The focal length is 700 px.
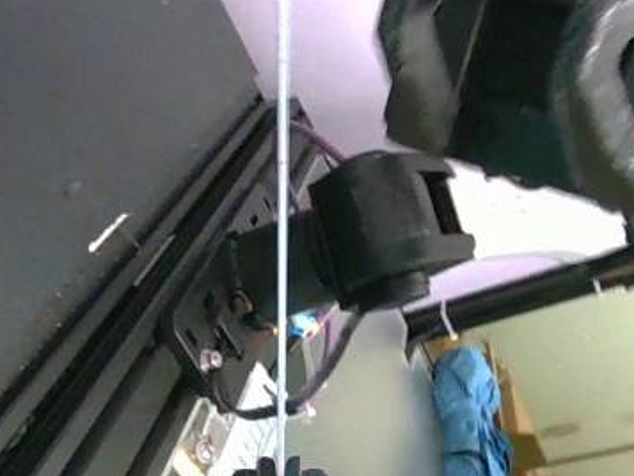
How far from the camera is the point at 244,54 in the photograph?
626 millimetres

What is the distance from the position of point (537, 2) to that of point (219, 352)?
266 mm

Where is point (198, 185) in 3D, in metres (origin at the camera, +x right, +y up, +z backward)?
(-0.081, 0.035, -0.473)

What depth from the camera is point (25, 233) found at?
0.995 ft

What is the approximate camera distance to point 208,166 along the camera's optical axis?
1.630 ft

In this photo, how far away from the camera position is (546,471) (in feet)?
11.684

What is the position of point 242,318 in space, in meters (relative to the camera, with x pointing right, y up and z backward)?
(-0.047, -0.051, -0.433)

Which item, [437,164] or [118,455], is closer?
[118,455]

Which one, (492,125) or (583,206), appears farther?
(583,206)

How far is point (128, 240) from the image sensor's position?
14.84 inches

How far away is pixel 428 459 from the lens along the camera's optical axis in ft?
2.368

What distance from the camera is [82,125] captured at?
1.212ft

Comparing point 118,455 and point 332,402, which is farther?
point 332,402

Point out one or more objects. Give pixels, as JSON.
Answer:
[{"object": "card", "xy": [283, 185]}]

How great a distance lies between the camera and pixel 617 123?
14.4 centimetres

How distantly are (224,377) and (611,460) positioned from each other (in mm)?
3550

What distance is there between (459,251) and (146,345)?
0.178 metres

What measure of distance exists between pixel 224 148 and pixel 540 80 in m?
0.365
